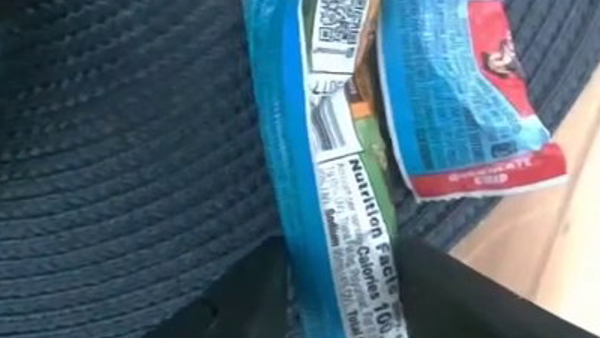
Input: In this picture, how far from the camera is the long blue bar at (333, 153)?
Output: 97 millimetres.
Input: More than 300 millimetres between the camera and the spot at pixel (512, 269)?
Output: No.
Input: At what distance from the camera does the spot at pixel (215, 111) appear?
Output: 124 millimetres.
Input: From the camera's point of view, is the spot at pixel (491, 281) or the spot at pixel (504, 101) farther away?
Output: The spot at pixel (504, 101).
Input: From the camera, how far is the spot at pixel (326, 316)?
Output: 100 millimetres.
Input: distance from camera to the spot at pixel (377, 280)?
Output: 98 millimetres.
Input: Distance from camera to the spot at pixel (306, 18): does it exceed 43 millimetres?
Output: Yes.
